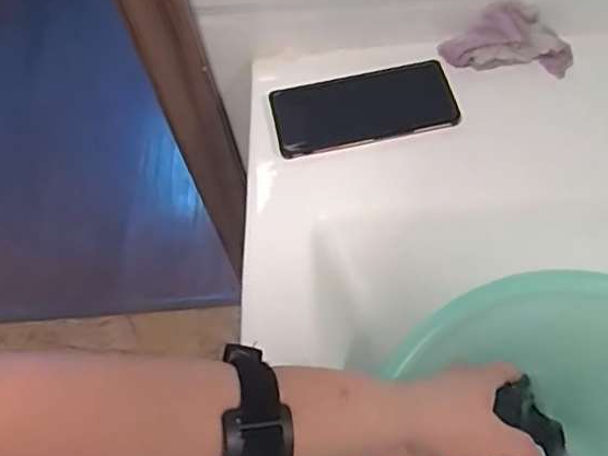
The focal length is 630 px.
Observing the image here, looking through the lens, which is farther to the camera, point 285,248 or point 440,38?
point 440,38

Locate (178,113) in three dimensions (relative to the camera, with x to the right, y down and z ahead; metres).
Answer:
(-0.132, -0.123, 0.697)

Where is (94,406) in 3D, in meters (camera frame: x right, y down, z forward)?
(-0.095, 0.081, 0.298)

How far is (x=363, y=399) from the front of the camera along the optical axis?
34.3 cm

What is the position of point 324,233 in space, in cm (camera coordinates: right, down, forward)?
(1.9, 0.5, 55.8)

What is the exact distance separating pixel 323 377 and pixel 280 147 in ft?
0.939

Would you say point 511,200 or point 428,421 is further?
point 511,200

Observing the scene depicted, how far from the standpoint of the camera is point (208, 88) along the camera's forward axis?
677 mm

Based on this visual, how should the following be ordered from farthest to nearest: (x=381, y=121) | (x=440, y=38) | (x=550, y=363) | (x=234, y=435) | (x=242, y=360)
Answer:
(x=440, y=38)
(x=381, y=121)
(x=550, y=363)
(x=242, y=360)
(x=234, y=435)

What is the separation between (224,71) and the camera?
0.681m

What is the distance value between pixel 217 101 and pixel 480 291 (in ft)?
1.180

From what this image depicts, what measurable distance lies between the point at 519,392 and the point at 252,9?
0.434 meters

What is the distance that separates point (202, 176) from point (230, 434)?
0.459 metres

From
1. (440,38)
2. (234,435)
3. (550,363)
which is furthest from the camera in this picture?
(440,38)

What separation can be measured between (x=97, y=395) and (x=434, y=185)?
0.361 meters

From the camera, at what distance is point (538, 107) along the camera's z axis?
600 millimetres

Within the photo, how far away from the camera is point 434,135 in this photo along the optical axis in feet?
1.915

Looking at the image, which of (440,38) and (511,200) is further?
(440,38)

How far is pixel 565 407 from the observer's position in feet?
1.740

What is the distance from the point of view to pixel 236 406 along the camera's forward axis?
328 millimetres

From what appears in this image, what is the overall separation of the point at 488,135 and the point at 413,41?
0.137 metres

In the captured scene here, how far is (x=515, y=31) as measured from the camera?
0.602 m

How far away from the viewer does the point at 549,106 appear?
0.601 meters
